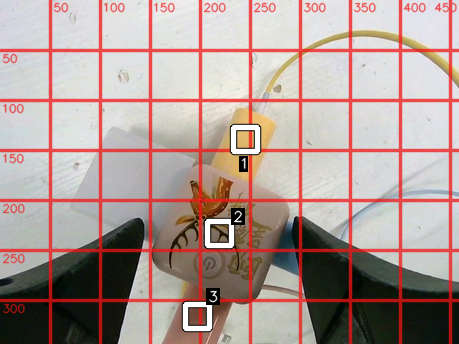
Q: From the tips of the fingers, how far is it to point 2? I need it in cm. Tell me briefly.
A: 1.4 centimetres in a straight line.
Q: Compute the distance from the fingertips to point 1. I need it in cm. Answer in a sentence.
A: Point 1 is 4.8 centimetres away.
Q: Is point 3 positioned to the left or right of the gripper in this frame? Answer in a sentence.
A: That's left.
